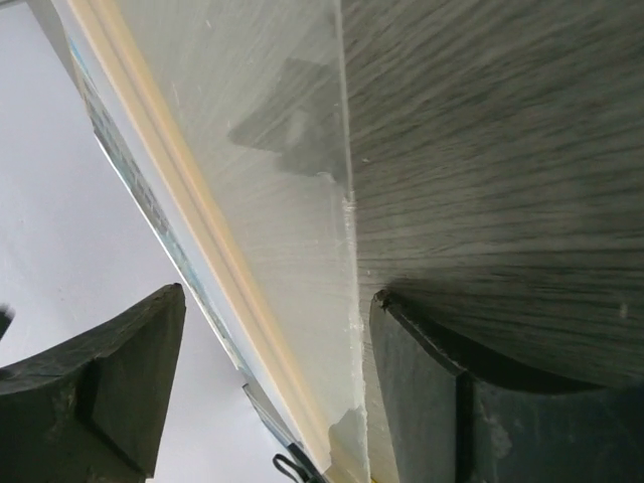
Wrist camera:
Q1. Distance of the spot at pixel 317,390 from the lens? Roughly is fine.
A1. 30 centimeters

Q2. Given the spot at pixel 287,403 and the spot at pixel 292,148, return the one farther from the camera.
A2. the spot at pixel 287,403

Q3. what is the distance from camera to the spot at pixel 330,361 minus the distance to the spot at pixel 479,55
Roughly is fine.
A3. 16 centimeters

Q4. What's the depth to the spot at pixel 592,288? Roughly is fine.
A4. 8 centimeters

